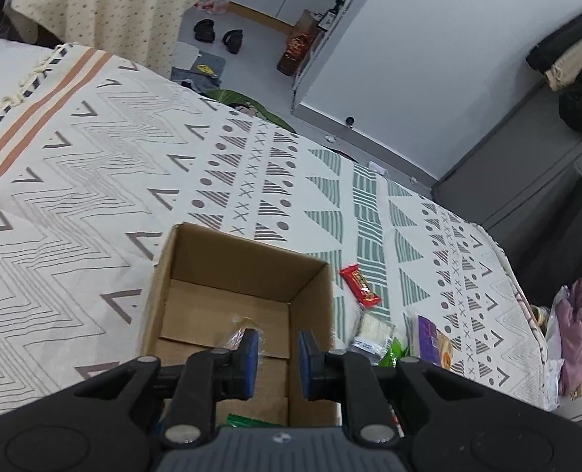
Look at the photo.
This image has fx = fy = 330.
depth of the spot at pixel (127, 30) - 58.5 cm
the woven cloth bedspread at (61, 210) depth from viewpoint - 33.1 cm
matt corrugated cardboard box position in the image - (239, 281)
